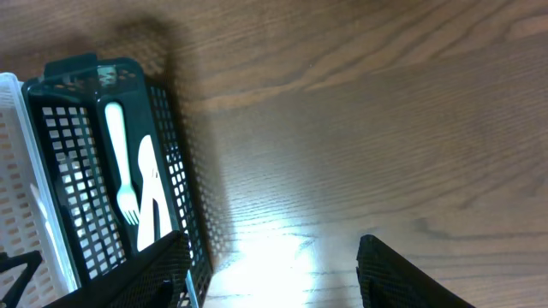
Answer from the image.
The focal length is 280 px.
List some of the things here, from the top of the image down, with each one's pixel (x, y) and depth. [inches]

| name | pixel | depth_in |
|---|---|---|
| black plastic basket | [65, 105] | 12.0 |
| white plastic fork | [127, 201] | 13.7 |
| white plastic basket | [28, 222] | 14.1 |

